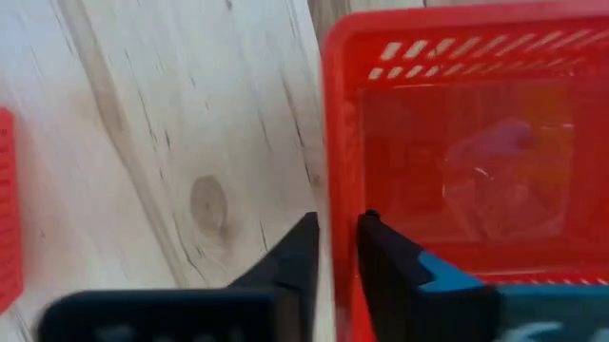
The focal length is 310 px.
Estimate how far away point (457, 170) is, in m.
0.131
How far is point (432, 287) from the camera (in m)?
0.059
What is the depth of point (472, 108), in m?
0.126
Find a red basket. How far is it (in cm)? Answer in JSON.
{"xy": [11, 275], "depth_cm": 13.8}
